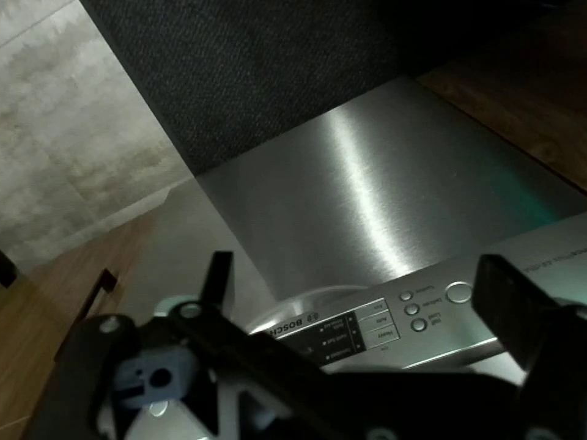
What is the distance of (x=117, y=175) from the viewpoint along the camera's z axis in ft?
3.691

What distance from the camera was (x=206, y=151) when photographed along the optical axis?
110.0cm

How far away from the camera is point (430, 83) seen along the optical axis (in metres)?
0.894

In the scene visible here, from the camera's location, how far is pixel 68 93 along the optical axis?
3.342 feet

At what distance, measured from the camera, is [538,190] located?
0.465m

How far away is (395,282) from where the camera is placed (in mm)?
420

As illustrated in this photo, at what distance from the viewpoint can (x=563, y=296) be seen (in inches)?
13.73

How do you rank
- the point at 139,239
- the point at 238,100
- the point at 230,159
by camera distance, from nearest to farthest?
the point at 139,239, the point at 238,100, the point at 230,159

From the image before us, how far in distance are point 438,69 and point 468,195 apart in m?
0.526

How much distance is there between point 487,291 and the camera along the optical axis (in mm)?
156

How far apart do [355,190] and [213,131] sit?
0.550 m

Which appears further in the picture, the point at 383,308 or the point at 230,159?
the point at 230,159

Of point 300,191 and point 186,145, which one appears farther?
point 186,145

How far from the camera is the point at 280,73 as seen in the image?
1.020 metres

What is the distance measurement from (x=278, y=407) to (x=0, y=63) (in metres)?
1.178

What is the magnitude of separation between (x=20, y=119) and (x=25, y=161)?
0.355 ft

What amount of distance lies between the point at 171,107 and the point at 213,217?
15.54 inches

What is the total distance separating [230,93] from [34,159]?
0.525 metres

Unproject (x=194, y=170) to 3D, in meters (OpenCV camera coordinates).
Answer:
(-0.253, -0.126, 1.124)

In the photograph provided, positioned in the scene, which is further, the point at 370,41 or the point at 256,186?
the point at 370,41

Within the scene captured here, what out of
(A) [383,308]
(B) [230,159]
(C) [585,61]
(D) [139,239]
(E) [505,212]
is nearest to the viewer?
(A) [383,308]

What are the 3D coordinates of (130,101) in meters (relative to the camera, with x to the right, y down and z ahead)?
(-0.385, -0.281, 1.038)

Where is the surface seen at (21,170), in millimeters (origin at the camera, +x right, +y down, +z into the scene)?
(-688, -126, 1099)
